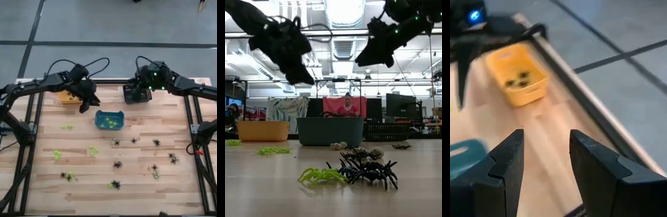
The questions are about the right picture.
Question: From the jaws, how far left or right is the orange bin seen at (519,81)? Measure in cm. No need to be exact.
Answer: Left: 4 cm

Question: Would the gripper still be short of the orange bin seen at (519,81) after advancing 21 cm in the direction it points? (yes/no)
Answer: Yes

